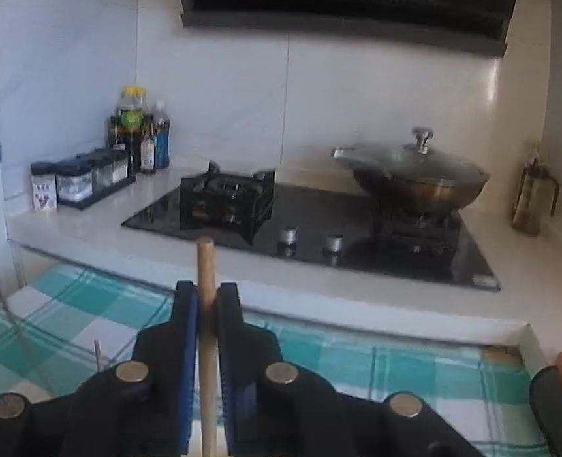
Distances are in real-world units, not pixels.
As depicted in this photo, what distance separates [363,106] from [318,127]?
5.65 inches

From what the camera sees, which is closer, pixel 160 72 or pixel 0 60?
pixel 0 60

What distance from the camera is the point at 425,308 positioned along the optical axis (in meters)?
0.604

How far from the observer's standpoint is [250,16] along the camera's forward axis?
927 millimetres

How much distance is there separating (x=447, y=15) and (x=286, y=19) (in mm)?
415

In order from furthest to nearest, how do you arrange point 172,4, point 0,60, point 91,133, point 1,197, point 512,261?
point 172,4 → point 91,133 → point 512,261 → point 1,197 → point 0,60

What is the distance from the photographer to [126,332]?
1.839ft

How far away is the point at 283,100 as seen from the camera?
1.094m

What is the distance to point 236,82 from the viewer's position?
1096mm

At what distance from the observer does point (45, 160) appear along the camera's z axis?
0.808 m

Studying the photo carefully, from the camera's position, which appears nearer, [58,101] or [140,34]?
[58,101]

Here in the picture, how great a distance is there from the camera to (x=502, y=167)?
1.037 meters

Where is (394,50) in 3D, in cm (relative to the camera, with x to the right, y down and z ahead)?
(32.7, -46.9, 98.8)

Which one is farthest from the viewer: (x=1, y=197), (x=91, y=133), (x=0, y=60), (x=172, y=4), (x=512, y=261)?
(x=172, y=4)

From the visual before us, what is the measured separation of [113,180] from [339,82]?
0.662 meters

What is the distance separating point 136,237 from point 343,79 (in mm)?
696

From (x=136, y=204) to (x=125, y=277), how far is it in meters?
0.258

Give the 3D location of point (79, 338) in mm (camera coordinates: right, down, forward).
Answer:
(-289, 171, 523)

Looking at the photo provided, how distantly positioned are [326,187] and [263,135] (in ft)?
0.779

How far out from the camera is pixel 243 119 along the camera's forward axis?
1.132m

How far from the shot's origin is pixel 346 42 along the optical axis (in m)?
1.004

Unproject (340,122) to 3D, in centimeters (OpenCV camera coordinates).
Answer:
(17.2, -28.9, 108.7)

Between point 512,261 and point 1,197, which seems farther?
point 512,261
